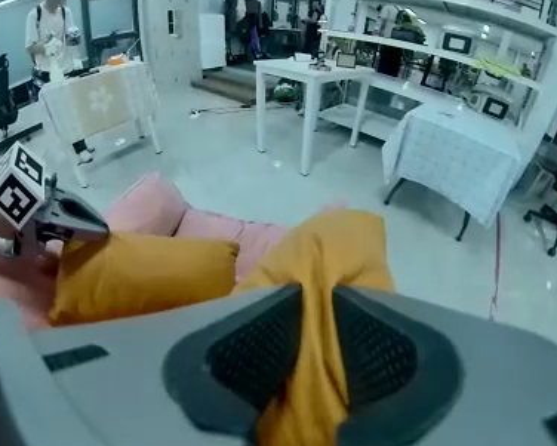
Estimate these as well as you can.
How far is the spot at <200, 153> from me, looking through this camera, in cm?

Depth: 184.7 cm.

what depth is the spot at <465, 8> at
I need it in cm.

The spot at <465, 8> sits about 75.5 cm away.

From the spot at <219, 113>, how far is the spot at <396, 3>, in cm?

About 225.0 cm.

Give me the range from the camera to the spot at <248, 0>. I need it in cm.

I'd say 290.3 cm.

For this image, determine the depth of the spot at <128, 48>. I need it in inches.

106.7 in from the camera.

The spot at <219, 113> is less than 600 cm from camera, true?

yes

